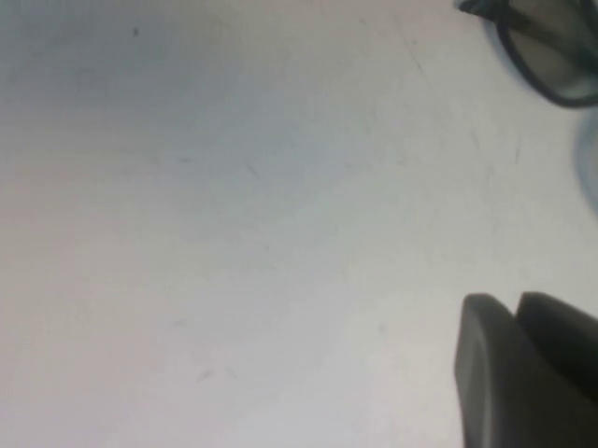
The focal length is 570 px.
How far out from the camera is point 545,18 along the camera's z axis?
24.7 centimetres

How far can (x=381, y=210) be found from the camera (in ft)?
0.81

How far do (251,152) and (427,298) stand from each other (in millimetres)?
100

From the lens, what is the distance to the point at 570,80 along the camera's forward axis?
25.2cm

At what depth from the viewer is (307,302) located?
0.23m

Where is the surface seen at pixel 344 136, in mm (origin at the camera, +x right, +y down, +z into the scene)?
(20, -43, 243)

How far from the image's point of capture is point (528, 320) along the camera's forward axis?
103 mm

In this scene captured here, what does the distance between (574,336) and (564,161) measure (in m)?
0.19

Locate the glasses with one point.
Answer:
[551, 56]

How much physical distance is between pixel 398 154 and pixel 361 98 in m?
0.03

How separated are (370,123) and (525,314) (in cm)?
15.3

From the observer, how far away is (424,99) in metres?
0.25

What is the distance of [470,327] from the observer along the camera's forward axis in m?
0.11

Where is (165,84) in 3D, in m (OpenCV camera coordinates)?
(-0.050, -0.058, 0.217)

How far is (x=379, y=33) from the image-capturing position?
0.24 m
